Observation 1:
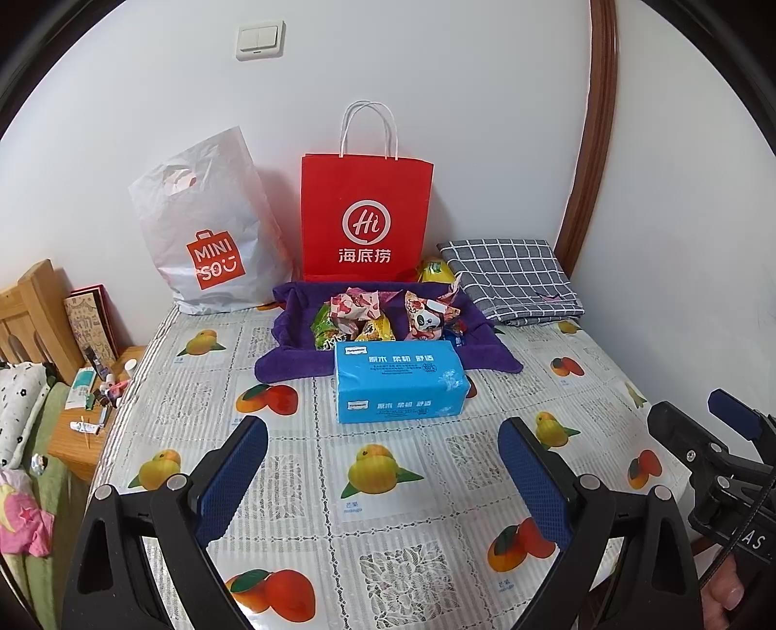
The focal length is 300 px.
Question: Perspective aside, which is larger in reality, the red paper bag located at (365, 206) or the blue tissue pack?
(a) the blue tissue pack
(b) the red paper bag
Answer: (b)

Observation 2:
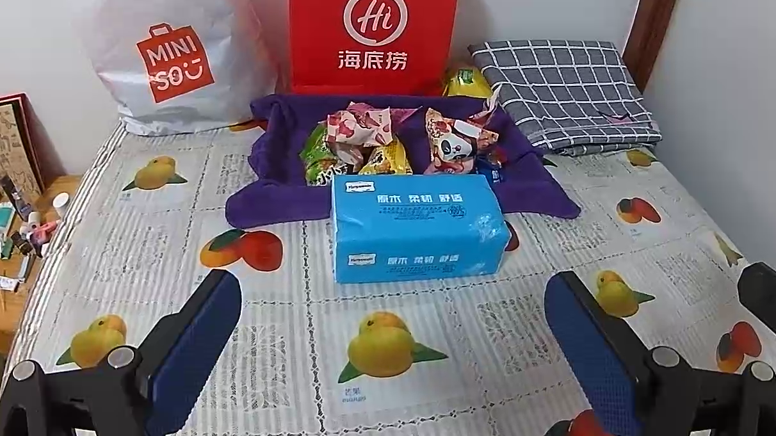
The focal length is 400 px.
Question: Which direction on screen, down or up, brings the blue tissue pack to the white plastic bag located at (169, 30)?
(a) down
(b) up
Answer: (b)

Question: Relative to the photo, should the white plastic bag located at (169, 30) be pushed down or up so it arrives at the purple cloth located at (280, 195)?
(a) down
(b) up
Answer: (a)

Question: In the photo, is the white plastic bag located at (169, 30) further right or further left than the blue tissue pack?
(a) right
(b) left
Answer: (b)

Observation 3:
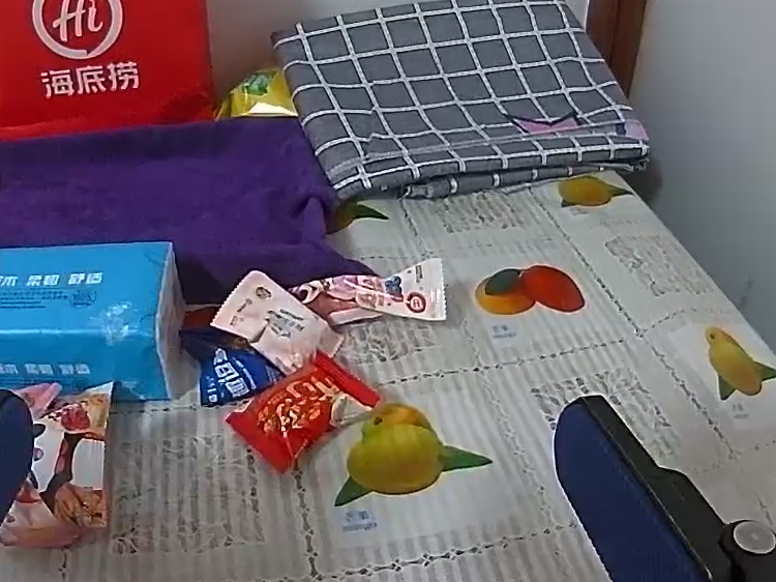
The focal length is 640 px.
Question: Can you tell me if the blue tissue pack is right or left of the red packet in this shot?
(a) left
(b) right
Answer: (a)

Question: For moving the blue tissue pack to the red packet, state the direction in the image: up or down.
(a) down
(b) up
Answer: (a)

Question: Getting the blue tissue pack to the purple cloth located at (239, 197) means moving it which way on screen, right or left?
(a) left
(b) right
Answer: (b)

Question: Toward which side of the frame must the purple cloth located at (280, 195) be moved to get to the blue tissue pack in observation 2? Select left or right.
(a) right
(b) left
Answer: (a)

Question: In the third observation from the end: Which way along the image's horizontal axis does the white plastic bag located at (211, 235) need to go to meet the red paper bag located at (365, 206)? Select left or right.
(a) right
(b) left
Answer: (a)

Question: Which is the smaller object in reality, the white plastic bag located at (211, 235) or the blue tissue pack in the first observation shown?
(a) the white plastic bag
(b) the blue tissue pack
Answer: (b)

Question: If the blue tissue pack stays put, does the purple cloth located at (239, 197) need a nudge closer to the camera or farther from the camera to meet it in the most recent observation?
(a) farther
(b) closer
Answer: (b)

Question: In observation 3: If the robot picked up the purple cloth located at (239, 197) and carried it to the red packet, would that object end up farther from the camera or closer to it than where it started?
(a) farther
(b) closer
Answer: (b)

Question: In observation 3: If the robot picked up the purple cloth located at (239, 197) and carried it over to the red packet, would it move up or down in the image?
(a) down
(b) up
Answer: (a)

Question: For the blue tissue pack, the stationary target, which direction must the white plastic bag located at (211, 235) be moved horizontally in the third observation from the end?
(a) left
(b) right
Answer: (b)

